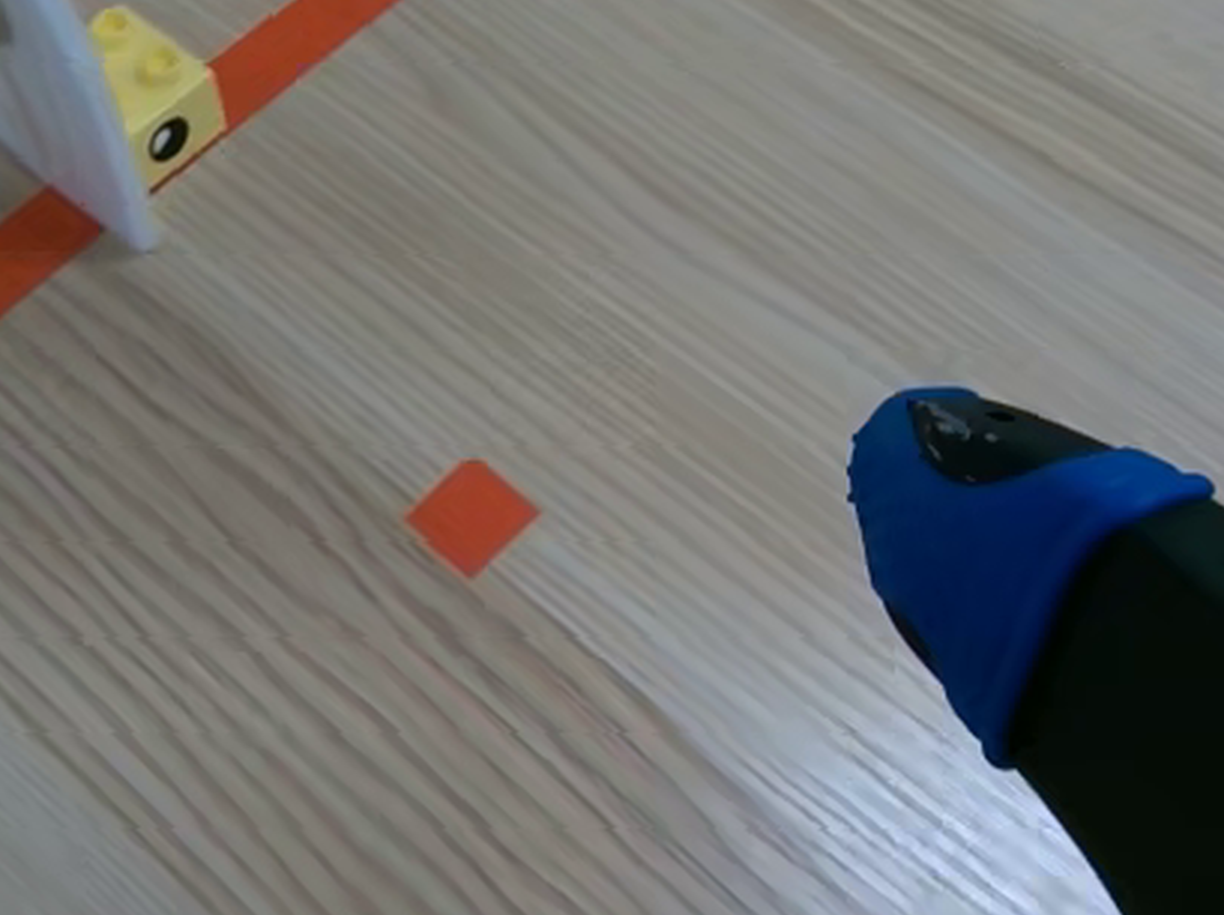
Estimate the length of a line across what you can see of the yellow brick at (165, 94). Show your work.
Physical size ≈ 3.4 cm
Opposite edges: (137, 13), (188, 160)
Apparent size = √((188 - 137)² + (160 - 13)²) = 156 px
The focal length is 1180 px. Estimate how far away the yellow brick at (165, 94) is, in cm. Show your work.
Depth = focal length · physical size / apparent size = 1180 · 3.4 / 156 = 25.7 cm
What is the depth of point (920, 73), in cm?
28.8
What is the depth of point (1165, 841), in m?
0.08
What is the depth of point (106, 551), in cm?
22.9
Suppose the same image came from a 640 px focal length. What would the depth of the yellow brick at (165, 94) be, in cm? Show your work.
Depth = focal length · physical size / apparent size = 640 · 3.4 / 156 = 13.9 cm
